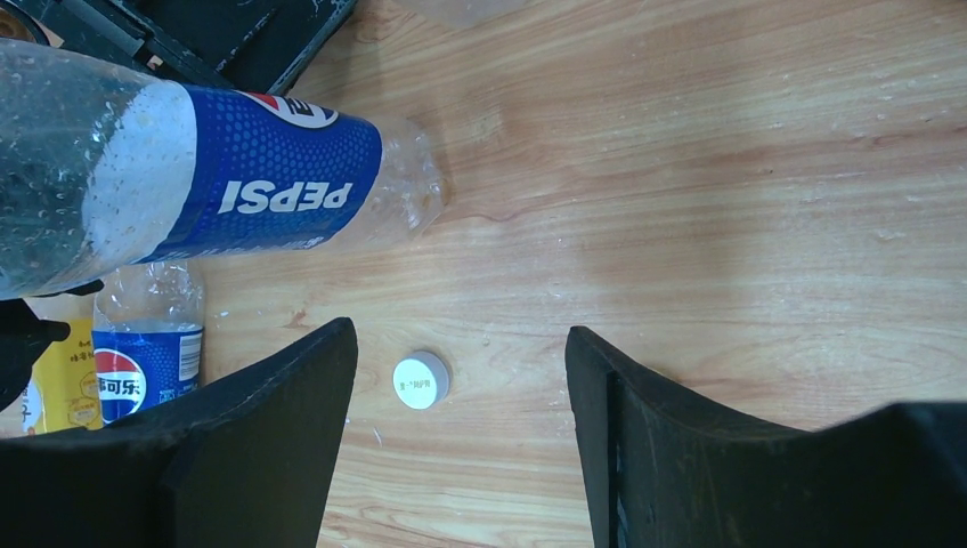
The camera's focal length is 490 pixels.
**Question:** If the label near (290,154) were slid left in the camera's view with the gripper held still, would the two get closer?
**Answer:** no

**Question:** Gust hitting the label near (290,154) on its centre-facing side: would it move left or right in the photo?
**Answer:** left

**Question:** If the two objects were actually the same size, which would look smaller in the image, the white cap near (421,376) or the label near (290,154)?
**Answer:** the white cap

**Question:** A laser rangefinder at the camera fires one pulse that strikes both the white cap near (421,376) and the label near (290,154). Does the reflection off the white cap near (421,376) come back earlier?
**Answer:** no

